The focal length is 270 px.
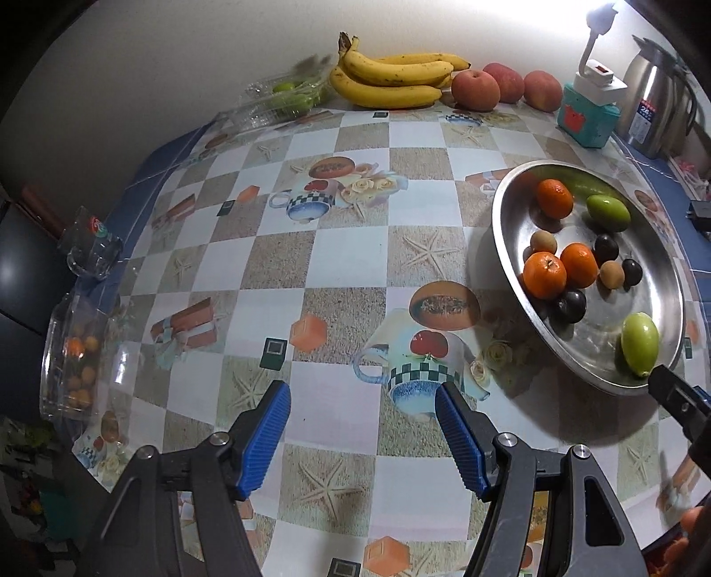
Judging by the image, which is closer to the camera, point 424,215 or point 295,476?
point 295,476

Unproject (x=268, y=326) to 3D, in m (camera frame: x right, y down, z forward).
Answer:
(-0.076, 0.011, 0.217)

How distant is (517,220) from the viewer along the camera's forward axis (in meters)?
0.211

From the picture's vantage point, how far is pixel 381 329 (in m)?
0.200

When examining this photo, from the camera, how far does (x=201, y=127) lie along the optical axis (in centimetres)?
45.0

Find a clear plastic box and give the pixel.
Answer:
(67, 355)

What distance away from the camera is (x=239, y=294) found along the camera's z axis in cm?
23.5

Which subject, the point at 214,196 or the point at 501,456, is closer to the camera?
the point at 501,456

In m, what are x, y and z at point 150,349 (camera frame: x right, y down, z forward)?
(-0.229, 0.040, 0.232)

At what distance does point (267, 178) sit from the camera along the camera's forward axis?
0.972 feet

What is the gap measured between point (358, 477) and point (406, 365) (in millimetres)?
85

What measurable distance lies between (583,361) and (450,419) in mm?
155

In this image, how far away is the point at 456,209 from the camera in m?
0.231

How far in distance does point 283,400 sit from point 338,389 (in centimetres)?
8.4

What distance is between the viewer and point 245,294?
23.4 cm

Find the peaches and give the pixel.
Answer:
[476, 89]

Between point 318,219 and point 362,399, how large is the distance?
0.563 ft

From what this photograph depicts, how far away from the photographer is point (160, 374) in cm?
21.8

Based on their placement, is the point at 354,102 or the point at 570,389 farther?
the point at 354,102
